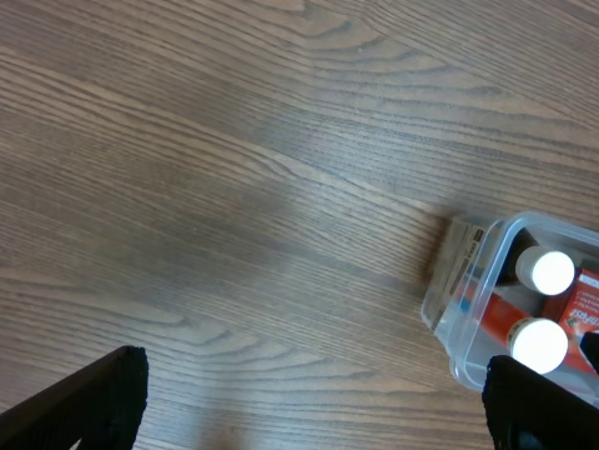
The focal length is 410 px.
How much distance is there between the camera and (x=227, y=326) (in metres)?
0.363

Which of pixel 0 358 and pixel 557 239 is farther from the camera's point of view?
pixel 557 239

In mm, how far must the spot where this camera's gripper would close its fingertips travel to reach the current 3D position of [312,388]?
308

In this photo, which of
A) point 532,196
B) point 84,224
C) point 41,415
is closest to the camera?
point 41,415

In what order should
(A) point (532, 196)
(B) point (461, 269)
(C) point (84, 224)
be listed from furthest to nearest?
(A) point (532, 196), (C) point (84, 224), (B) point (461, 269)

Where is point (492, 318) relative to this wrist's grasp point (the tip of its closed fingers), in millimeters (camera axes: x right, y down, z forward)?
(130, 30, 178)

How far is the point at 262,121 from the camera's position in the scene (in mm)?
338

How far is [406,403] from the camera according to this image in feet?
1.283

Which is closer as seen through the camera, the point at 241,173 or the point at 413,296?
the point at 241,173

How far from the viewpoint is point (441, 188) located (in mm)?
361

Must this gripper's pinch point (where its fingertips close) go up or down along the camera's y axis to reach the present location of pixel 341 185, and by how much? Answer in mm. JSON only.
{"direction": "up", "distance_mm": 68}

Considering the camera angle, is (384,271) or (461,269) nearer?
(461,269)

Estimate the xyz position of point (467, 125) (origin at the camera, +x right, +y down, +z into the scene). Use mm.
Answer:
(149, -88, 354)

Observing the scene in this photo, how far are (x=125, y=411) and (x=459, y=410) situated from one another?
0.397 metres

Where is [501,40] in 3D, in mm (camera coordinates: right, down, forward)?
(176, -161, 345)

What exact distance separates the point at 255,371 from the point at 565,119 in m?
0.368

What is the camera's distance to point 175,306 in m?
0.356

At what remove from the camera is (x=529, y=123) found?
0.359m

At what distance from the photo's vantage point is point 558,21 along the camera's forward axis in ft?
1.139

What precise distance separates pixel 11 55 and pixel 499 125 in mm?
403

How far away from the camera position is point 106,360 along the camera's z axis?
8.3 centimetres

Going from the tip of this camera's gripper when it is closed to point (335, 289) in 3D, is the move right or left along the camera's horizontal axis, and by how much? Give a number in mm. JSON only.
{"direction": "right", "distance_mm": 30}

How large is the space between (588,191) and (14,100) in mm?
504

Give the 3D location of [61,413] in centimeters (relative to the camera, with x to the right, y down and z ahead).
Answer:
(-3.8, 3.0, 6.7)

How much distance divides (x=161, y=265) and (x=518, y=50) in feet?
1.191

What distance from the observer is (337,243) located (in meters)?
0.360

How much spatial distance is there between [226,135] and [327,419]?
0.278 m
